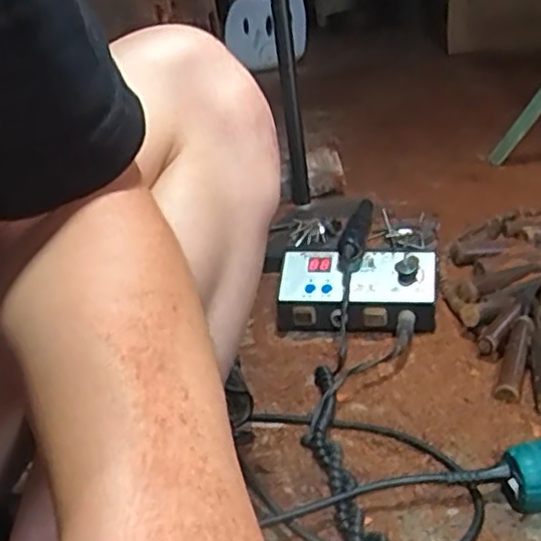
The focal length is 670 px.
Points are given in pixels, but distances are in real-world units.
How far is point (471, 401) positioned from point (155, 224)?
16.91 inches

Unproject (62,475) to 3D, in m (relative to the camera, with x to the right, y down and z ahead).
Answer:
(-0.056, 0.056, 0.183)

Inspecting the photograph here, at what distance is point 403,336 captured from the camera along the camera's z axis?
2.298 feet

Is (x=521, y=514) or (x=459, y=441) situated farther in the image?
(x=459, y=441)

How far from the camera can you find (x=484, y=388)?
62.0 cm

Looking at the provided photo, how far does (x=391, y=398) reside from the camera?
641mm

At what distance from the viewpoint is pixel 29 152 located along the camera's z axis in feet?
0.819

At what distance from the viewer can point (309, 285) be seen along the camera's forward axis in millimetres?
763

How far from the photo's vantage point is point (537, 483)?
0.475 meters

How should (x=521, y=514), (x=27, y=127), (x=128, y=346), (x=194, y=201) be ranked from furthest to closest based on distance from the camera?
(x=521, y=514) > (x=194, y=201) > (x=27, y=127) > (x=128, y=346)

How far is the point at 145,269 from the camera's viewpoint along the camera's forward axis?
0.249 meters

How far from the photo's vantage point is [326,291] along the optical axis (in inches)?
29.65

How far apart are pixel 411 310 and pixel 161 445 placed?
22.82 inches

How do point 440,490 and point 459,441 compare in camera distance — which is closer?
point 440,490

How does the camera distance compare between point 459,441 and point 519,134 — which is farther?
point 519,134

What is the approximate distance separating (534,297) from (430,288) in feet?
0.377

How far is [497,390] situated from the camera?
2.005 feet

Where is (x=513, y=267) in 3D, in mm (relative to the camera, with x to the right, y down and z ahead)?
(305, -3, 816)

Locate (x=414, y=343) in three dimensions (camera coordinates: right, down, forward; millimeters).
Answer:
(159, 81, 721)

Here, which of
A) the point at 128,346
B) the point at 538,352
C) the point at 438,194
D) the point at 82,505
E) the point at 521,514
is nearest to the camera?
the point at 82,505

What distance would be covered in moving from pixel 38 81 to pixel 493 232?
828 mm

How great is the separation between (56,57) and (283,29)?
726 millimetres

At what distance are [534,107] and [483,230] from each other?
0.323 m
